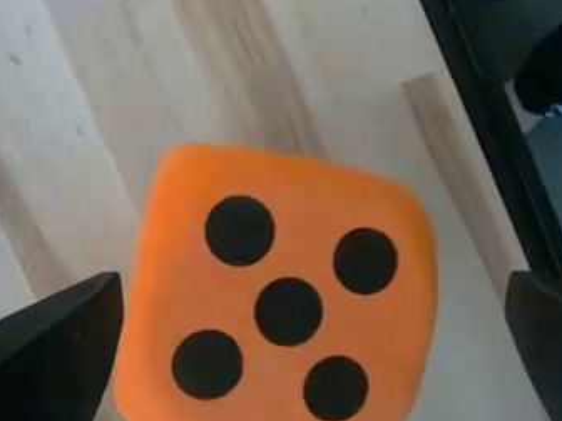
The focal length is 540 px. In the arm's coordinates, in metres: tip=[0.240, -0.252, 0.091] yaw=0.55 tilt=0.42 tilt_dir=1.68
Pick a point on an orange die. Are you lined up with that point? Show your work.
Orange die: at (281, 311)
Where the gripper would land: (293, 277)
Error right in the image ≈ -0.002 m
Error up in the image ≈ -0.008 m
Image right, in the arm's axes = (cos(yaw), sin(yaw)) = (cos(0.55), sin(0.55)) = (0.853, 0.523)
Image up, in the arm's axes = (-sin(yaw), cos(yaw)) = (-0.523, 0.853)
Move = error right × image right + error up × image up = -0.002 × (0.853, 0.523) + (-0.008) × (-0.523, 0.853) = (0.002, -0.008) m
Target = tip + move = (0.240, -0.252) + (0.002, -0.008) = (0.242, -0.260) m
Distance to move = √(0.002² + (-0.008)²) = 0.008 m
Lined up (within 0.02 m)? 0.008 < 0.02, so yes
